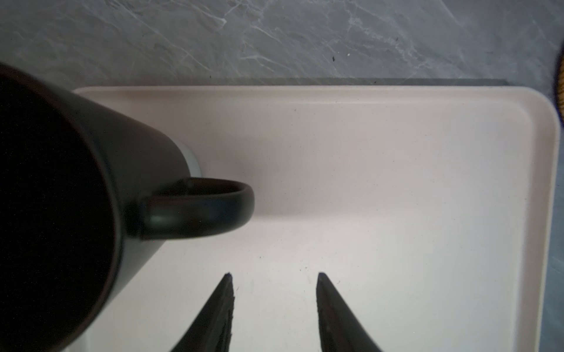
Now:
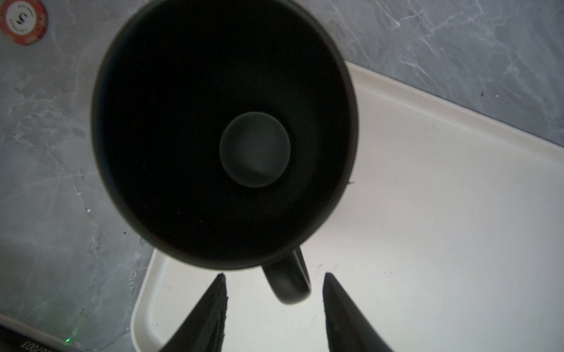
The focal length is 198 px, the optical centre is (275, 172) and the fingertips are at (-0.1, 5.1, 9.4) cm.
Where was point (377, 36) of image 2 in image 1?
[207, 41]
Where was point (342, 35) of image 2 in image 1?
[171, 55]
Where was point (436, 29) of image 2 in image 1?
[263, 10]
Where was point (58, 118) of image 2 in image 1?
out of view
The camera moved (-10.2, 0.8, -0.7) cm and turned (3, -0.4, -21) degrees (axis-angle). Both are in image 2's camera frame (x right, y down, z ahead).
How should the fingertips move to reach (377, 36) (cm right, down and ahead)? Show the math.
Match in image 1: (207, 41)
Lens distortion: small
Corrected for the turn = (207, 41) rotated by (-3, 0.4, 21) degrees = (259, 41)
Shift in x = 259 − 377 = -118 px
Pixels from centre = 259 − 275 = -16 px
Depth = (focal length × move right − pixels from centre × move ahead) / shift = (198 × (-10.2) − (-16) × (-0.7)) / (-118) = (-2019.6 − 11.2) / (-118) = -2030.8 / (-118) = 17.2 cm
Right of the camera ≈ 9.0 cm
Down from the camera ≈ -11.1 cm
From the fingertips = (right, down, depth) − fingertips = (9.0, -11.1, 17.2) − (-0.1, 5.1, 9.4) = (9.1, -16.2, 7.8) cm
Is that point where the fingertips would close? no
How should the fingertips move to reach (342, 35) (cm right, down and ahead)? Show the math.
Match in image 1: (171, 55)
Lens distortion: small
Corrected for the turn = (171, 55) rotated by (-3, 0.4, 21) degrees = (221, 41)
Shift in x = 221 − 342 = -121 px
Pixels from centre = 221 − 275 = -54 px
Depth = (focal length × move right − pixels from centre × move ahead) / shift = (198 × (-10.2) − (-54) × (-0.7)) / (-121) = (-2019.6 − 37.8) / (-121) = -2057.4 / (-121) = 17.0 cm
Right of the camera ≈ 5.8 cm
Down from the camera ≈ -11.0 cm
From the fingertips = (right, down, depth) − fingertips = (5.8, -11.0, 17.0) − (-0.1, 5.1, 9.4) = (5.9, -16.1, 7.6) cm
Is that point where the fingertips would close? no
